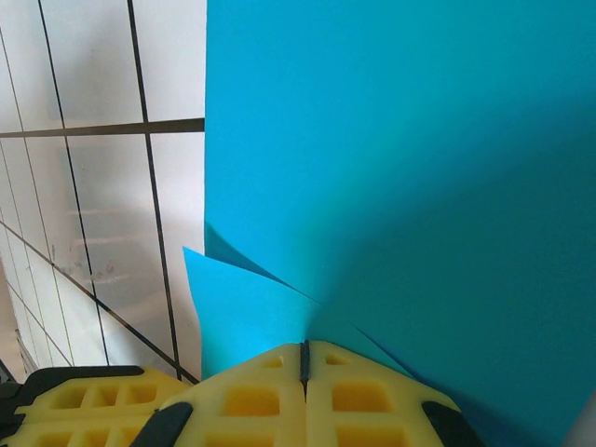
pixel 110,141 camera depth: 16cm
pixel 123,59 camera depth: 13cm
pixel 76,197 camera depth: 21cm
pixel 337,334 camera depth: 9cm
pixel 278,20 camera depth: 8cm
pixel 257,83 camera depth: 9cm
